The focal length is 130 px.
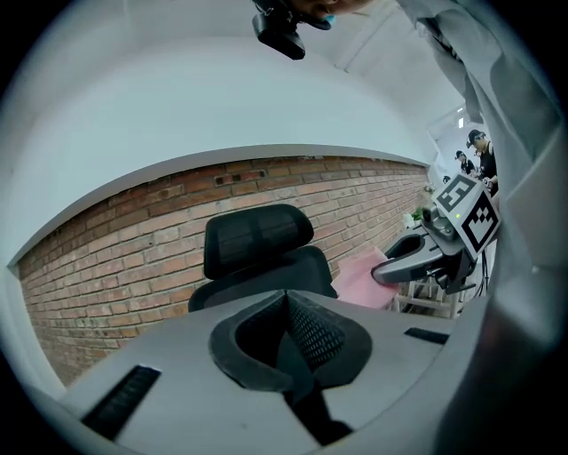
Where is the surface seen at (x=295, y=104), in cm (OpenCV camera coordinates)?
(8.8, -76.6, 68.2)

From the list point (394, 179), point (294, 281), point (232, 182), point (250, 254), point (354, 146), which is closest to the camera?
point (250, 254)

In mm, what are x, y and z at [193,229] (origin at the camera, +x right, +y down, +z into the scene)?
(-410, 25, 548)

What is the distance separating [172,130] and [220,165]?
11.99 inches

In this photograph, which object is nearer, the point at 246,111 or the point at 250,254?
the point at 250,254

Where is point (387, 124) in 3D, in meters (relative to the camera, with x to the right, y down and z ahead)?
(1.194, -1.131, 1.071)

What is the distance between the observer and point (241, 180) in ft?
2.158

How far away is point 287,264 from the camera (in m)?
0.553

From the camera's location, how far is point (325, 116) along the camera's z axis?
0.745 meters

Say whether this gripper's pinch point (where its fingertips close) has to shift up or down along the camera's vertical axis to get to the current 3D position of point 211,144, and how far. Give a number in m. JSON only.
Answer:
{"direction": "up", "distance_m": 0.406}

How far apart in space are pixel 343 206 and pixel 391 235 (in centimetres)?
60.7

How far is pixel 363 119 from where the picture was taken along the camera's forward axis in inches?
35.62

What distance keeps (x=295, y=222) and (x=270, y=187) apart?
0.304m

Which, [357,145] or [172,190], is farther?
[357,145]

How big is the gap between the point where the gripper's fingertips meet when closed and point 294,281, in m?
0.445

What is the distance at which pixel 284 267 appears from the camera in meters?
0.539

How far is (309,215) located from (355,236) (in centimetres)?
37.0

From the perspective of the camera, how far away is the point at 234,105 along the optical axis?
56.3 centimetres

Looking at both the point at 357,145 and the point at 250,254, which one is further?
the point at 357,145

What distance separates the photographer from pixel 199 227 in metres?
0.559

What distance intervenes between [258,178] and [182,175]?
0.400m

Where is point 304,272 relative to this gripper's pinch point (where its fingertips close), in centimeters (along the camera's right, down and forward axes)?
(8.9, 15.3, 43.9)

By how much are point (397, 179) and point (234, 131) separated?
166.5 centimetres

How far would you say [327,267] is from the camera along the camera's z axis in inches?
23.40

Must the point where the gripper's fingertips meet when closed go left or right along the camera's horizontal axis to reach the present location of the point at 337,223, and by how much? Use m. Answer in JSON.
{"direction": "right", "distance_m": 0.334}

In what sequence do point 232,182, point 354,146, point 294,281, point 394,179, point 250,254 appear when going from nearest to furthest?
point 250,254 < point 294,281 < point 232,182 < point 354,146 < point 394,179

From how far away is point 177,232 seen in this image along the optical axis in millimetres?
524
